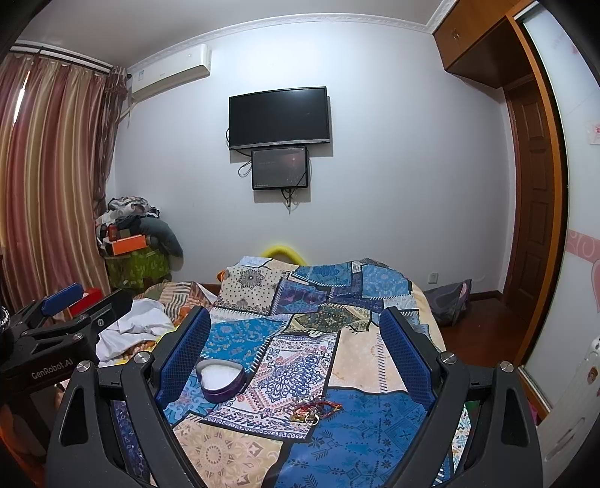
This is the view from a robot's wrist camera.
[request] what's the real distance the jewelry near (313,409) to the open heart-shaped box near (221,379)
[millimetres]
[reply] 190 mm
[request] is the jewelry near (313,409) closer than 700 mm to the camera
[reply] yes
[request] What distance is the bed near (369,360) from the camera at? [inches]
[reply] 17 in
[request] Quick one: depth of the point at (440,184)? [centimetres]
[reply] 147 cm
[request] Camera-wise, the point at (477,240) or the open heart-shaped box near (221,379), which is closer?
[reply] the open heart-shaped box near (221,379)
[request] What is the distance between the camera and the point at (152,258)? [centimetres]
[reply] 163 cm
